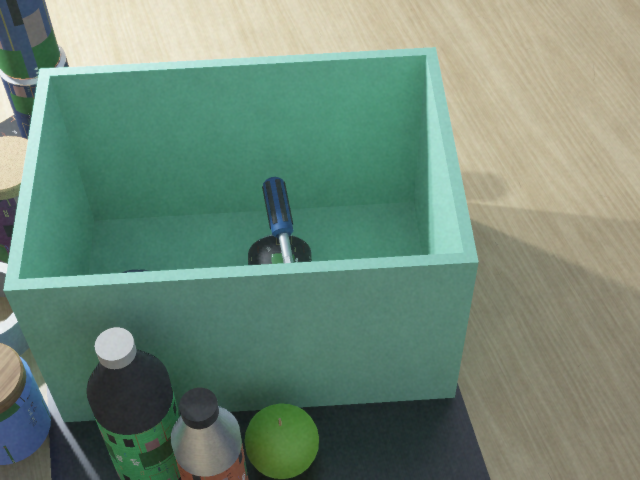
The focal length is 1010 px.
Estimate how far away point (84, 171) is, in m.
1.062
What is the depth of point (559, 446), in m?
0.951
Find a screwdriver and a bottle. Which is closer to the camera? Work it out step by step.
Screwdriver: at (279, 214), depth: about 100.5 cm
Bottle: at (133, 408), depth: about 80.3 cm
Compare the depths: 80.3 < 100.5
Closer: bottle
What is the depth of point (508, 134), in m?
1.203
